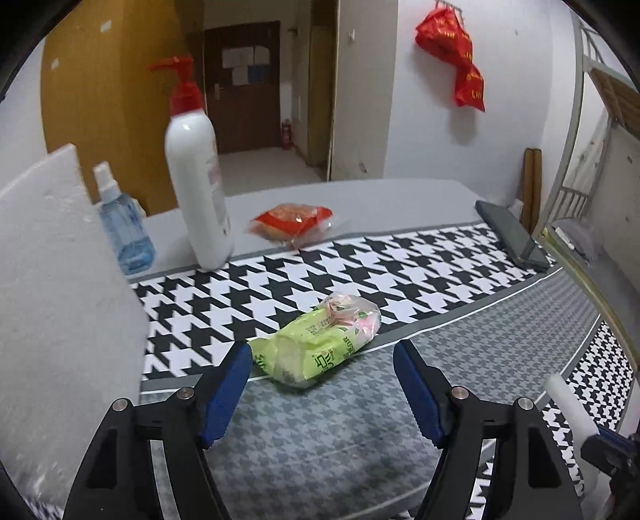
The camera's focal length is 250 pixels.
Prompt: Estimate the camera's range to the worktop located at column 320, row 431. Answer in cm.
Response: 12.7 cm

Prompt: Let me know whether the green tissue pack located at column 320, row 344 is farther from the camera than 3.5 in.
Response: yep

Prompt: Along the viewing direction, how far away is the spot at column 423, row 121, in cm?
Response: 101.4 cm

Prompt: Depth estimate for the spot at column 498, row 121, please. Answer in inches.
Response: 41.4 in

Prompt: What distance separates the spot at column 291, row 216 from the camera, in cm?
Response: 25.4 cm

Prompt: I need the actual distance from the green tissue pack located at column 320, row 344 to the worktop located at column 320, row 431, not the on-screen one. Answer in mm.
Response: 55 mm

